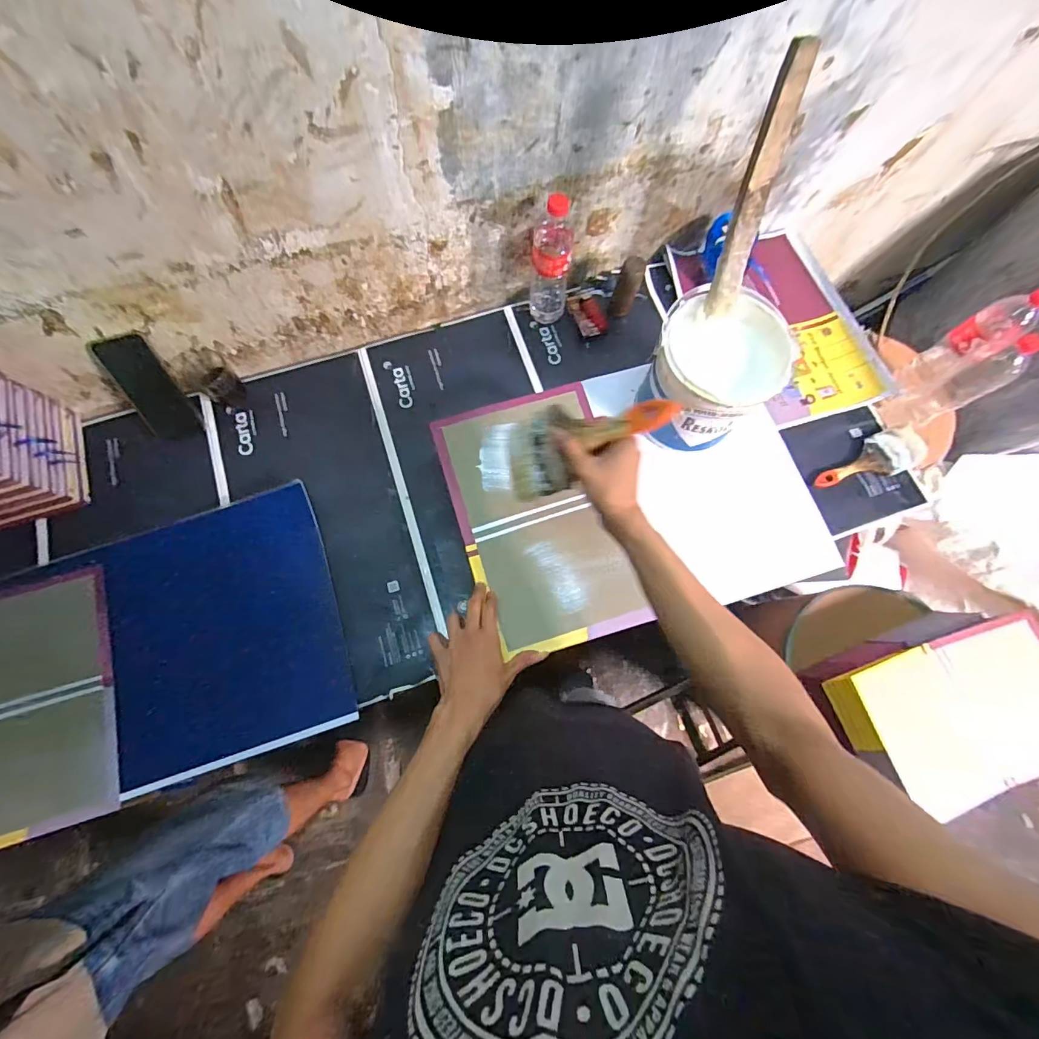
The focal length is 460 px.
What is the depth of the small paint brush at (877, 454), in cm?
77.5
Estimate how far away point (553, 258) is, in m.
0.733
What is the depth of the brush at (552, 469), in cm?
49.2
